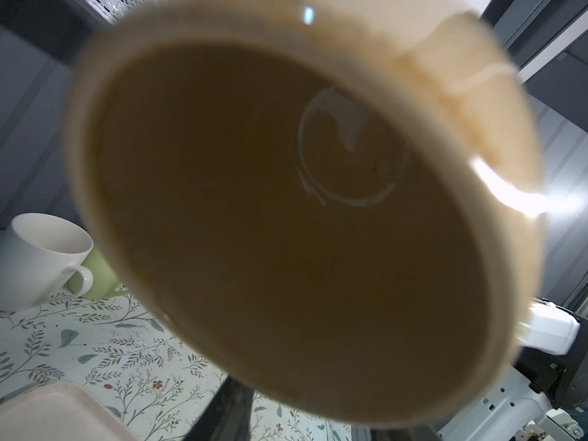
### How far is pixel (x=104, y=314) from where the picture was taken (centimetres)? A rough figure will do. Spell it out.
forty-two centimetres

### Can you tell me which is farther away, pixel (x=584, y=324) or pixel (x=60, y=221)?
pixel (x=60, y=221)

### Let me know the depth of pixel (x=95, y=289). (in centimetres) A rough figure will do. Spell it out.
forty-two centimetres

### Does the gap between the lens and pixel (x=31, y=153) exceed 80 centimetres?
no

